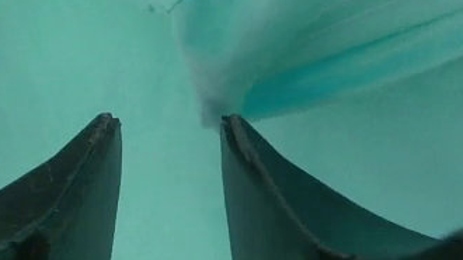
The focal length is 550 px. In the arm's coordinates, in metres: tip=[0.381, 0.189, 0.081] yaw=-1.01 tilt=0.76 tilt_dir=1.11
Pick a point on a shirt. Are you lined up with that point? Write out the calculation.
Shirt: pixel (303, 65)
Spot straight below the gripper: (232, 80)
Error right in the picture ≈ 0.022 m
Error up in the picture ≈ 0.006 m
Picture right, in the arm's axes = (cos(yaw), sin(yaw)) = (cos(-1.01), sin(-1.01)) = (0.532, -0.847)
Picture up, in the arm's axes = (-sin(yaw), cos(yaw)) = (0.847, 0.532)
Move = error right × picture right + error up × picture up = 0.022 × (0.532, -0.847) + 0.006 × (0.847, 0.532) = (0.017, -0.015) m
Goal = tip + move = (0.381, 0.189) + (0.017, -0.015) = (0.398, 0.174) m
Distance to move = √(0.017² + (-0.015)²) = 0.023 m
Lined up (within 0.02 m)? 0.023 ≥ 0.02, so no
